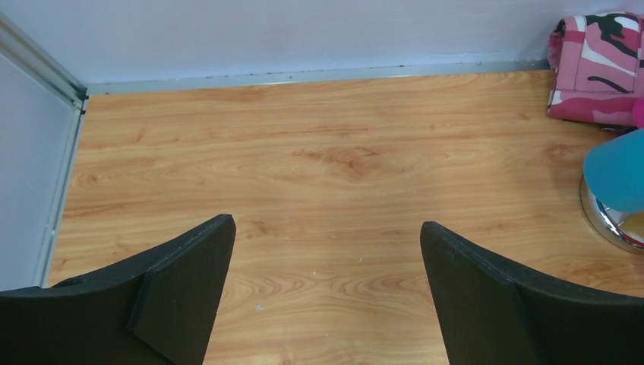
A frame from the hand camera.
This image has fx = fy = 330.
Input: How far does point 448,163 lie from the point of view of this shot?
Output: About 489 mm.
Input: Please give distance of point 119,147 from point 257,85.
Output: About 235 mm.
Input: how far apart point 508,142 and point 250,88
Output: About 418 mm.
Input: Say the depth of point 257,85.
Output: About 543 mm.
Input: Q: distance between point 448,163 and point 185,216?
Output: About 391 mm.
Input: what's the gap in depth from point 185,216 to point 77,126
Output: About 74 mm.
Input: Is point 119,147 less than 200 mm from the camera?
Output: No.
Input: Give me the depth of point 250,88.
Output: About 541 mm.
